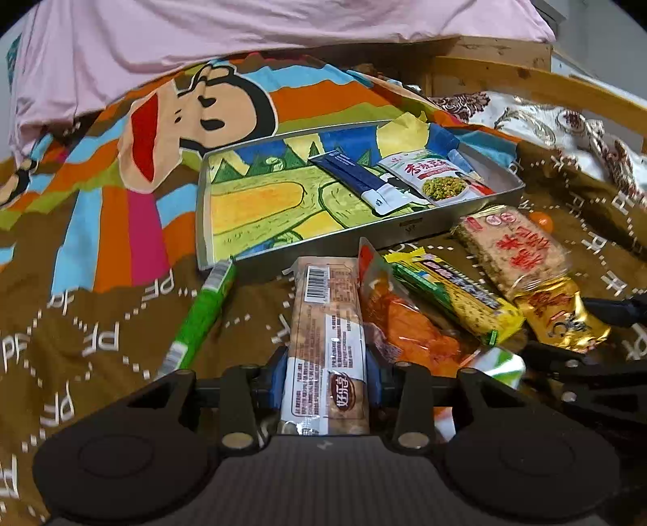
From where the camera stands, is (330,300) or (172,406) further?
(330,300)

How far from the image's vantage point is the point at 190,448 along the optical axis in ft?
0.172

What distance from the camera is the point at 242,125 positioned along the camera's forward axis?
45.0cm

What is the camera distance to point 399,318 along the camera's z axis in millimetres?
174

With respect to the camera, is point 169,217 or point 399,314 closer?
point 399,314

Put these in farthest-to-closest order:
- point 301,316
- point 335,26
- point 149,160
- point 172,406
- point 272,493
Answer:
1. point 335,26
2. point 149,160
3. point 301,316
4. point 172,406
5. point 272,493

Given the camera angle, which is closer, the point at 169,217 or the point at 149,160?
the point at 169,217

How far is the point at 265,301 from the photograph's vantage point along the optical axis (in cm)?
21.5

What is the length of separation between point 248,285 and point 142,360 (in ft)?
0.336

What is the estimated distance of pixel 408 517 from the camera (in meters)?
0.038

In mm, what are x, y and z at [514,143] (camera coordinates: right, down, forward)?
(265, -194, 328)

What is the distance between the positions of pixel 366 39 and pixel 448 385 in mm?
764

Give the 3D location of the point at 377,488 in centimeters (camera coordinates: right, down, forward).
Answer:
(1.0, 3.9, 4.6)

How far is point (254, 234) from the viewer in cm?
30.0

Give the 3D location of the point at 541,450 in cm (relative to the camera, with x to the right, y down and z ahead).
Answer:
(4.8, 3.8, 4.5)

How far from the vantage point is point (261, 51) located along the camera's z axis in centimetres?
53.2

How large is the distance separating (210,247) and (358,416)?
0.232 metres

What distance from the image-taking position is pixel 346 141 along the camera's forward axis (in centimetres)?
42.8

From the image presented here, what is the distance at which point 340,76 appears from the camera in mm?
525

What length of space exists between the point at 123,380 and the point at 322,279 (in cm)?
14.1

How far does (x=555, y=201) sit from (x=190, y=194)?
1.489 feet

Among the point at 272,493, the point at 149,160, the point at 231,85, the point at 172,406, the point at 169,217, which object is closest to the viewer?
the point at 272,493

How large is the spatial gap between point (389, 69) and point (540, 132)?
0.572 metres
